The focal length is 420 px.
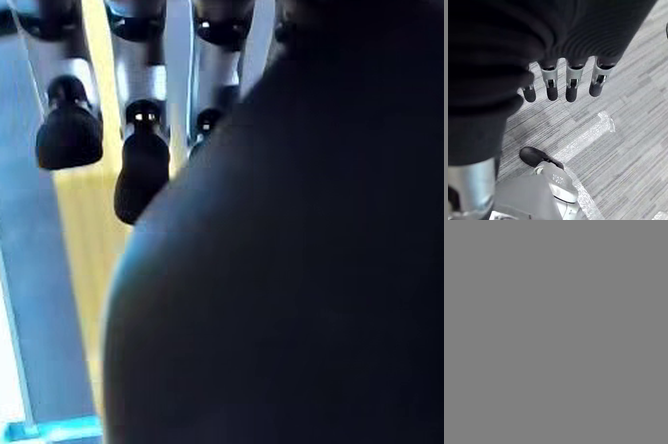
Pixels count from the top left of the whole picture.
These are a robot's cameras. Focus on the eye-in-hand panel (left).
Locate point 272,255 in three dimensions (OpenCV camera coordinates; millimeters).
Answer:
(7, 4, 56)

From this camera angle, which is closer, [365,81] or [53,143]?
[365,81]

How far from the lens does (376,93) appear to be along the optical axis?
53 millimetres

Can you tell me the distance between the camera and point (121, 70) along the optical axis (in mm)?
121

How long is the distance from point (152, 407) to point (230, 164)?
3.8 cm

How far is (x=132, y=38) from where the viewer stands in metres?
0.114

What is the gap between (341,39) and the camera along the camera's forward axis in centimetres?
5.8

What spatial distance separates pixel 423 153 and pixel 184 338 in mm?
38

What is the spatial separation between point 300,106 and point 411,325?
30 millimetres

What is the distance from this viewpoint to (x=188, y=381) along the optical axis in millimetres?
58

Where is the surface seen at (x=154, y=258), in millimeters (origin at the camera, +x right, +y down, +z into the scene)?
(-11, 6, 66)

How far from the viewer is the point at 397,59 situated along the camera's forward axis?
0.176ft

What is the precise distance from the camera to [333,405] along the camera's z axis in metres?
0.050

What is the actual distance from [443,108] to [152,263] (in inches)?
1.72

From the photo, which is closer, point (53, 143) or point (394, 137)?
point (394, 137)

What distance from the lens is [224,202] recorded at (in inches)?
2.39

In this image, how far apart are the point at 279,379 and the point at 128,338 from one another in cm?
2.5

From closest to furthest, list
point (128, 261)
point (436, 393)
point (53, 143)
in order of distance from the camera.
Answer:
1. point (436, 393)
2. point (128, 261)
3. point (53, 143)

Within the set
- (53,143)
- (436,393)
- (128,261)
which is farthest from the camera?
(53,143)

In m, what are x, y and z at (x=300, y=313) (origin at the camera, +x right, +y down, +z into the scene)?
(0.010, 0.012, 0.054)

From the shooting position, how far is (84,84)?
0.114 m

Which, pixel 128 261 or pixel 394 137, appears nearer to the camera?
pixel 394 137
